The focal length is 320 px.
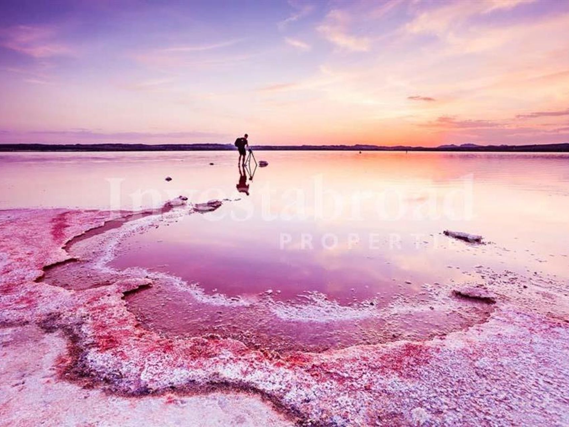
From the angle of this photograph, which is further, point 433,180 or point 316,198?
point 433,180

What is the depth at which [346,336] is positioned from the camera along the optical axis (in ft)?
15.3

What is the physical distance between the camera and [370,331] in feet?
15.7

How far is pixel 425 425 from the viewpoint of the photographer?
9.94ft

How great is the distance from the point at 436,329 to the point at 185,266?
541 cm

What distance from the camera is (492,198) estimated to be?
15599 millimetres

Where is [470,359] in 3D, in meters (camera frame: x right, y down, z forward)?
(2.40, 1.88, 3.99)

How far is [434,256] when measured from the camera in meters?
7.90

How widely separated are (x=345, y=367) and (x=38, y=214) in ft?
43.6

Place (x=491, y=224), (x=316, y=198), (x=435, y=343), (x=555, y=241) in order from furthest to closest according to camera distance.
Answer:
1. (x=316, y=198)
2. (x=491, y=224)
3. (x=555, y=241)
4. (x=435, y=343)

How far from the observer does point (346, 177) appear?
2801 centimetres

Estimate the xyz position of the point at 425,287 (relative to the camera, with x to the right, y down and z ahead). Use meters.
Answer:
(2.82, 1.48, 6.18)

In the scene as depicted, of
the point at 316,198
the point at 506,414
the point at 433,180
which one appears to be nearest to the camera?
the point at 506,414

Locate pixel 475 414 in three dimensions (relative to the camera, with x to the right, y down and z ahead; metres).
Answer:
(1.93, 2.03, 3.13)

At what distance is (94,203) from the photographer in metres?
15.0

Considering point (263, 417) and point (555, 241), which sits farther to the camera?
point (555, 241)

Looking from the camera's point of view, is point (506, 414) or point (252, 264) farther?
point (252, 264)

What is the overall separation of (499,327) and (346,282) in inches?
105

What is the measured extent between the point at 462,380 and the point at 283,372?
2103 millimetres

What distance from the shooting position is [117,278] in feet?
22.1

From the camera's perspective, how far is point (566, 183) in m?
21.3

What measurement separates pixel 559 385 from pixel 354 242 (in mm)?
5771

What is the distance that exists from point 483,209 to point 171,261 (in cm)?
1254
